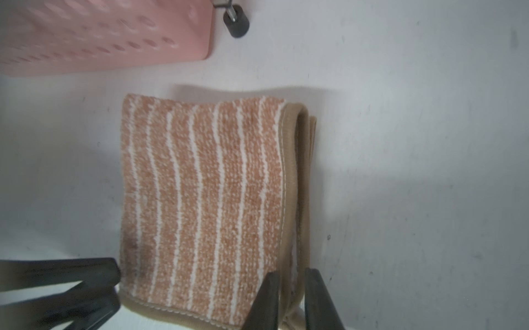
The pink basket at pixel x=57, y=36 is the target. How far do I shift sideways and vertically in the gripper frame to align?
13.4 cm to the left and 10.5 cm up

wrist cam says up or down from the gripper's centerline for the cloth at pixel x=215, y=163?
Up

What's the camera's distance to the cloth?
Roughly 10.7 cm

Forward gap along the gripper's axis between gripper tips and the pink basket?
Roughly 7.4 cm

